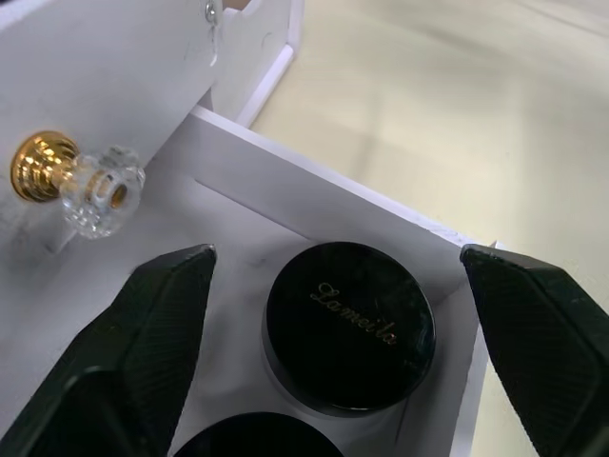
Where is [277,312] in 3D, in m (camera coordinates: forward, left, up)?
(0.104, 0.008, -0.024)

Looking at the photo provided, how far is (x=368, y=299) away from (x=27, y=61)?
95 millimetres

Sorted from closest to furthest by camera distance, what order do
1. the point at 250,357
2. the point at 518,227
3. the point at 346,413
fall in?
the point at 346,413 < the point at 250,357 < the point at 518,227

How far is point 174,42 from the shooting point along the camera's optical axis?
101 mm

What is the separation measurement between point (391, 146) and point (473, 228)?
2.57 inches

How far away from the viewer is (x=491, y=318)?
0.084 m

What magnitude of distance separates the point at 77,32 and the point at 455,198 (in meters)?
0.178

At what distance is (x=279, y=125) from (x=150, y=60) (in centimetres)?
13.0

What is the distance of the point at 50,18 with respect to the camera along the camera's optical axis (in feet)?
0.219

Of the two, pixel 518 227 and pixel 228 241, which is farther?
pixel 518 227

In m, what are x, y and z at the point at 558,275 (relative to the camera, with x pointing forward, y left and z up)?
(0.071, -0.049, -0.010)

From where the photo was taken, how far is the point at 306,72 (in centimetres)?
24.9

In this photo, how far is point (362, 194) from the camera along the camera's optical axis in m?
0.121

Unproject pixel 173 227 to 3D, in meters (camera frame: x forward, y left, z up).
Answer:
(0.147, 0.051, -0.001)

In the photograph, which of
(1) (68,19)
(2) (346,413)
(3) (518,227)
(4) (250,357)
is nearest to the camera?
(1) (68,19)

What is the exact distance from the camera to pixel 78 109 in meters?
0.078

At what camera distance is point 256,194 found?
14.6cm

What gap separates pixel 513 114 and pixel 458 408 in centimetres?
21.4

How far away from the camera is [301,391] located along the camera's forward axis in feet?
0.318

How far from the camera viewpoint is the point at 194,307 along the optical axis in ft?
0.274

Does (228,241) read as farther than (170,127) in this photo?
Yes

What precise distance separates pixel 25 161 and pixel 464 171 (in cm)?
20.0

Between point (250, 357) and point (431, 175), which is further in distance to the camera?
point (431, 175)
